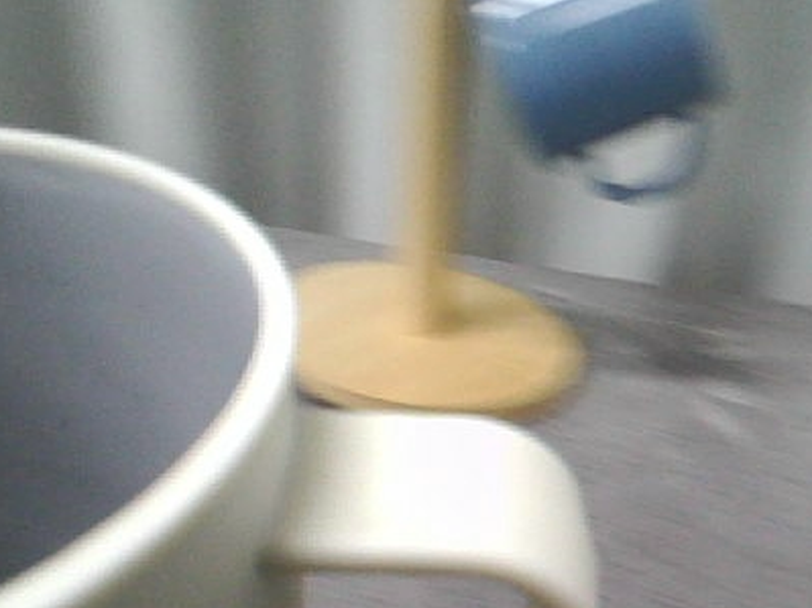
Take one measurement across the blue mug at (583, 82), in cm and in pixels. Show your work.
True size ≈ 7.4 cm
Endpoints: (503, 82), (723, 82)
Apparent size = 723 - 503 = 220 px
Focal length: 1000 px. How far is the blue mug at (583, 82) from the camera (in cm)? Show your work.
Distance = focal length * true size / apparent size = 1000 * 7.4 / 220 = 33.6 cm
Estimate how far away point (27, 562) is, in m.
0.119
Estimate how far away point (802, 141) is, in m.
0.523
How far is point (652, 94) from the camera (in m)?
0.329
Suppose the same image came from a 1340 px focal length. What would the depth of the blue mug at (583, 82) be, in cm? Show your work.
Distance = focal length * true size / apparent size = 1340 * 7.4 / 220 = 45.1 cm
